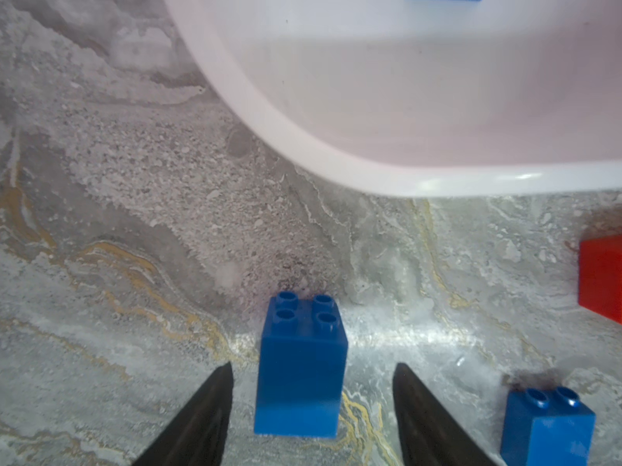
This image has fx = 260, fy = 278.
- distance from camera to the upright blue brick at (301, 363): 9.6cm.
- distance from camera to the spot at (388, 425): 14.0cm.
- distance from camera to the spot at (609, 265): 11.4cm.
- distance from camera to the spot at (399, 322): 12.9cm.
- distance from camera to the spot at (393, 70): 10.5cm.
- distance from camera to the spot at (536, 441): 12.6cm.
